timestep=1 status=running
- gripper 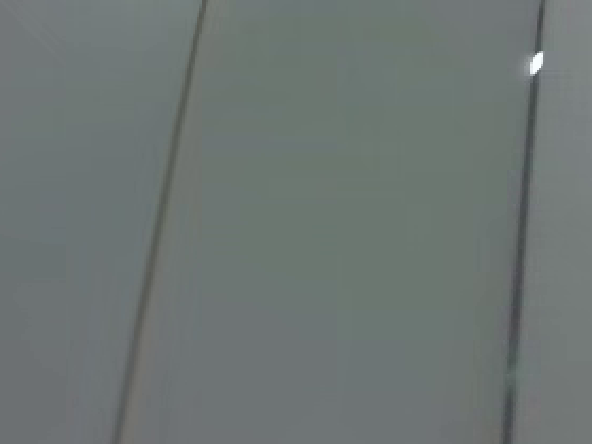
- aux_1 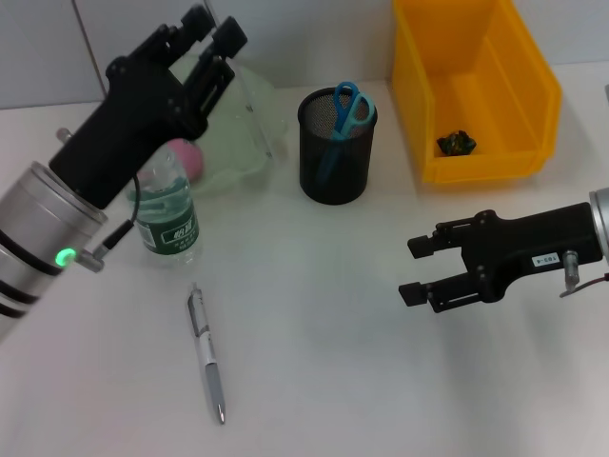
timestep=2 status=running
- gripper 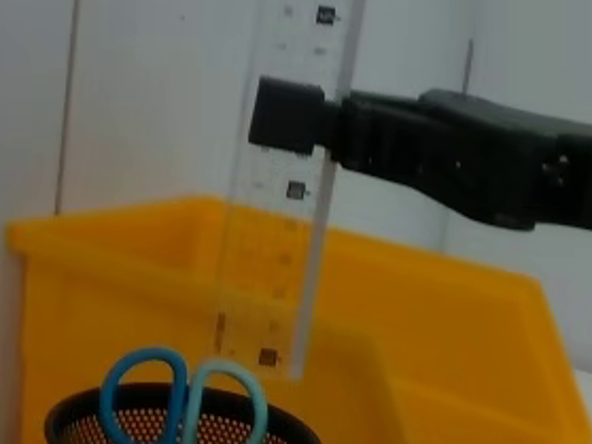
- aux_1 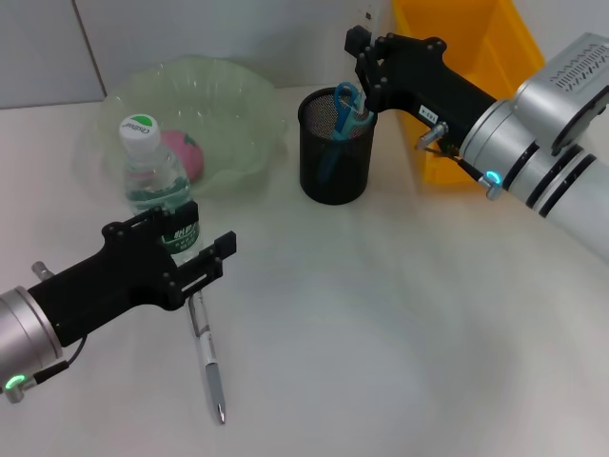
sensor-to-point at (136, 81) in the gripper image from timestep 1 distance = 55.9 centimeters.
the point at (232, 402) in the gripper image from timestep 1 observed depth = 60.8 centimeters.
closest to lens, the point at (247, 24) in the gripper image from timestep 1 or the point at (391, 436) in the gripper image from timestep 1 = The point at (247, 24) in the gripper image from timestep 1.
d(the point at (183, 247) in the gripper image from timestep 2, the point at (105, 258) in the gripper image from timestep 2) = 12.1 centimeters.
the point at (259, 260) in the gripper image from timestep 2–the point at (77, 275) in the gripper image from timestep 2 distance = 10.4 centimeters.
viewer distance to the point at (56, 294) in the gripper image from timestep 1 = 50.5 centimeters.
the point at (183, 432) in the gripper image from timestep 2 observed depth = 40.2 centimeters.
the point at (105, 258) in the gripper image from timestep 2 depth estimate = 51.3 centimeters.
